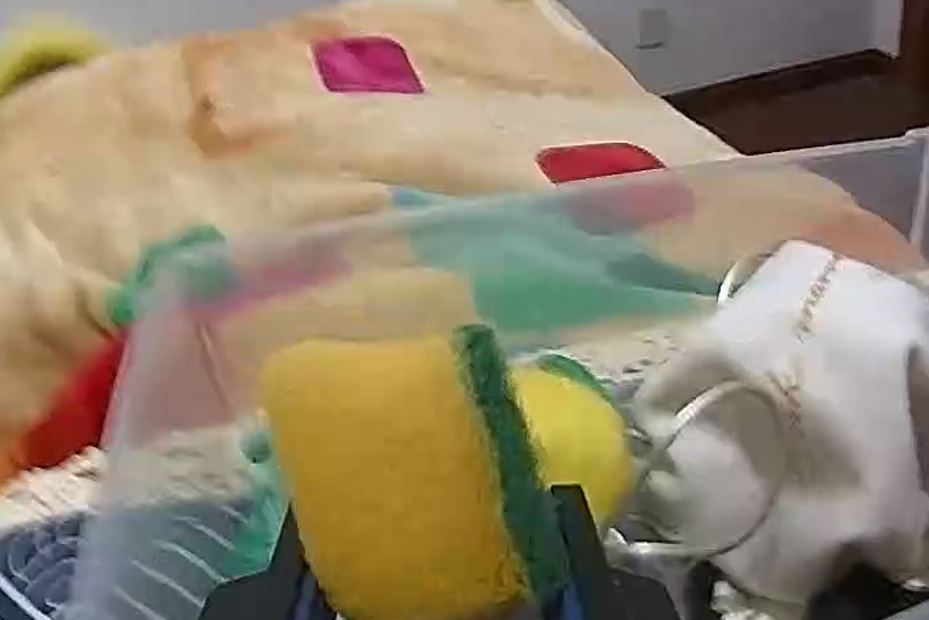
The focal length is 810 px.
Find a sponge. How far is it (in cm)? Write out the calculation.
Location: (393, 475)
Edges: (293, 509), (533, 437)
Size in pixels = sqrt((533 - 293)**2 + (509 - 437)**2) = 251 px
Real size ~ 3.3 cm
Depth = focal length * real size / size in pixels = 810 * 3.3 / 251 = 10.6 cm
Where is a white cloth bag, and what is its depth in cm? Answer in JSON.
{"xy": [826, 435], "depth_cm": 13.6}
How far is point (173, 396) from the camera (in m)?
0.184
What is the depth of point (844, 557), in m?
0.134
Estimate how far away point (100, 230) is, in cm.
53.7
